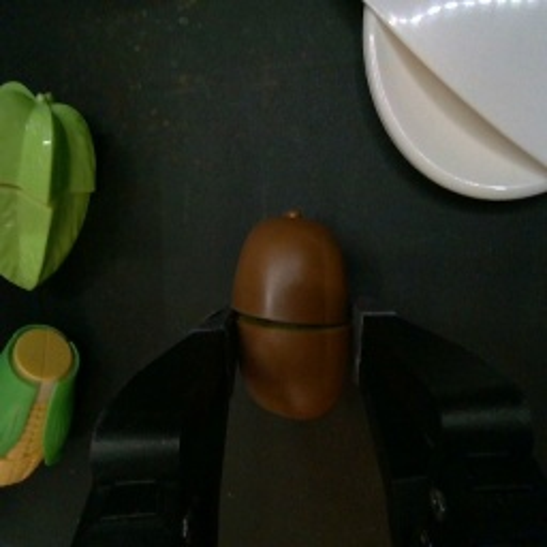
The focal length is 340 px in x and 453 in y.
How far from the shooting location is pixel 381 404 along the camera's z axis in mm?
115

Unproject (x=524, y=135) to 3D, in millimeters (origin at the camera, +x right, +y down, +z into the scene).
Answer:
(98, -40, 130)

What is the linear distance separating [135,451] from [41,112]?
134mm

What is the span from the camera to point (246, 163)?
166 mm

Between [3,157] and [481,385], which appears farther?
[3,157]

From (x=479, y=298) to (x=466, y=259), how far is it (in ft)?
0.04

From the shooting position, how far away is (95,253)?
0.635ft

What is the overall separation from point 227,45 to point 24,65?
0.414 feet

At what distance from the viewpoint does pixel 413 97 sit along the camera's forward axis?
14.0 centimetres

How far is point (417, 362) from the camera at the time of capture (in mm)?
88

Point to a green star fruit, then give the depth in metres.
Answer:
(43, 182), 0.146 metres

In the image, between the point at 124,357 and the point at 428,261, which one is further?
the point at 124,357

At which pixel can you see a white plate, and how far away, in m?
[460, 97], 0.136 m

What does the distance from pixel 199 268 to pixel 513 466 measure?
0.473ft

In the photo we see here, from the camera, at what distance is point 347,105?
0.495 feet

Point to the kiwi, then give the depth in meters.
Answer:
(289,278), 0.118 meters

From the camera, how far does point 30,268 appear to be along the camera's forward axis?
0.516 feet

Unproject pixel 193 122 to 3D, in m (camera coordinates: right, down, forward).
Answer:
(-0.042, -0.057, 0.172)

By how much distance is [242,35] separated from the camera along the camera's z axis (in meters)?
0.16

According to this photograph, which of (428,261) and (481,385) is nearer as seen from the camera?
(481,385)
